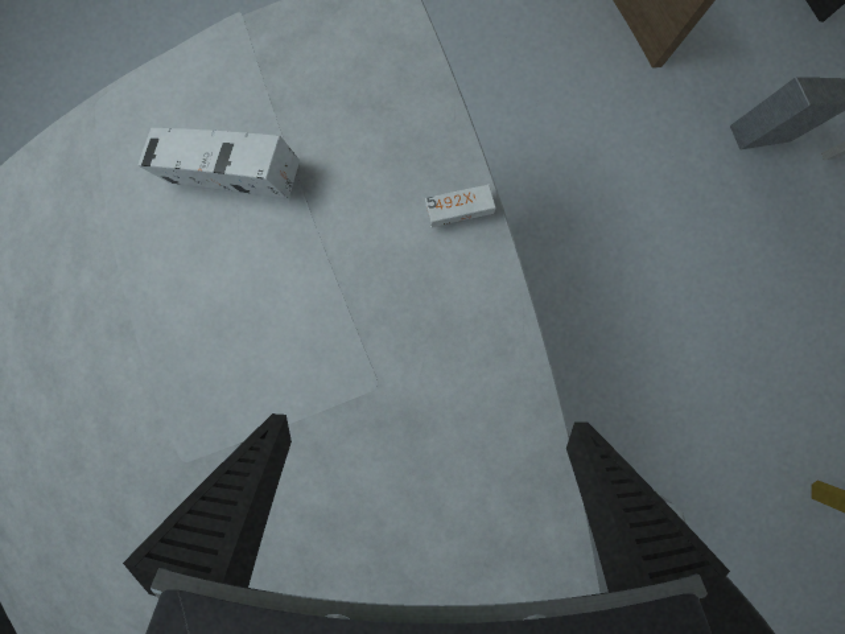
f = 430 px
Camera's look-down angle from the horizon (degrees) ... 87°
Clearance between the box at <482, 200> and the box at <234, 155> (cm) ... 14.0 centimetres
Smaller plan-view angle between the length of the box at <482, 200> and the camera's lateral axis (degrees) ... 13°
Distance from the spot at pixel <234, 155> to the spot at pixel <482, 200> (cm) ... 23.9 centimetres
